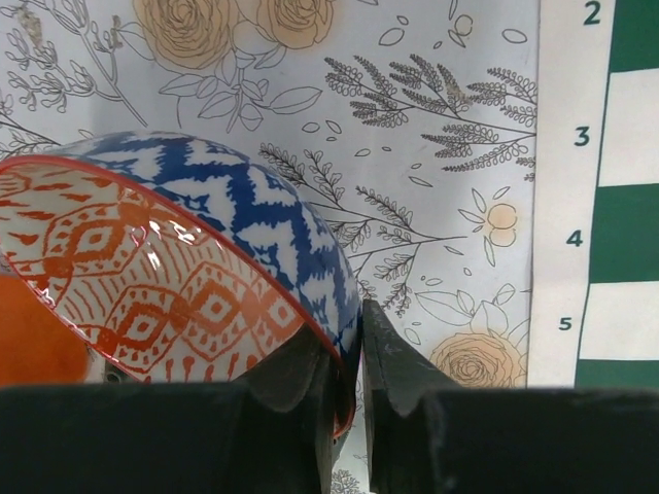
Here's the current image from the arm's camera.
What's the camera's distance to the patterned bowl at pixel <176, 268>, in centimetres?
16.7 centimetres
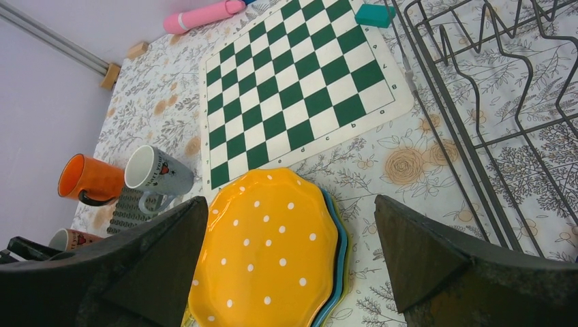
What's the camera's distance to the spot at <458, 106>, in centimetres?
31.2 centimetres
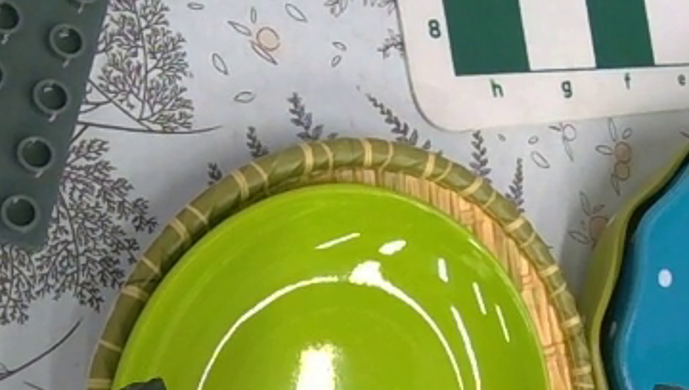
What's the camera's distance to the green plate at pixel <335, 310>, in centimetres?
25.1 centimetres
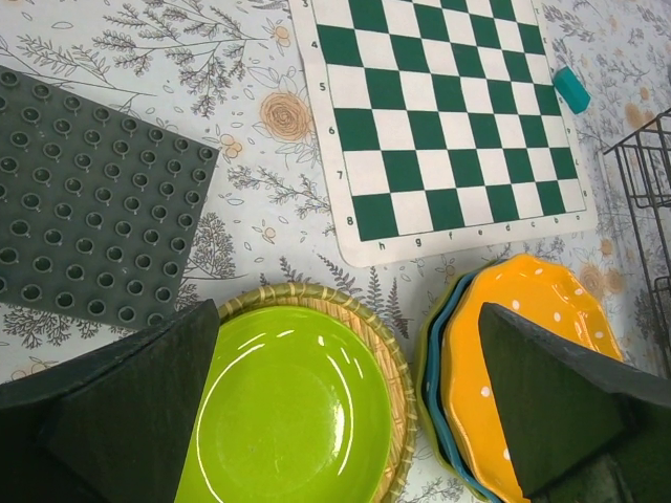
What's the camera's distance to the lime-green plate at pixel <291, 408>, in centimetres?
28.9 centimetres
